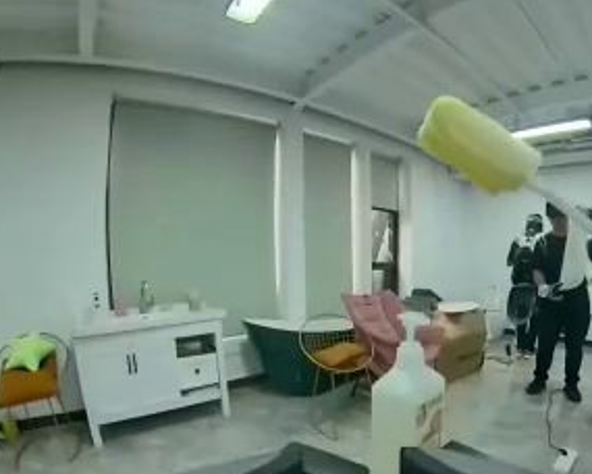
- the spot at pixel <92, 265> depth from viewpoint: 225.4 cm.
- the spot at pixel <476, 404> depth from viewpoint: 193.3 cm.
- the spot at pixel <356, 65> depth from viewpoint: 241.6 cm.
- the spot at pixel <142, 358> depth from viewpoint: 189.4 cm.
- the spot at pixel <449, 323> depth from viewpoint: 267.9 cm.
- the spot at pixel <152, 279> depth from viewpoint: 254.3 cm.
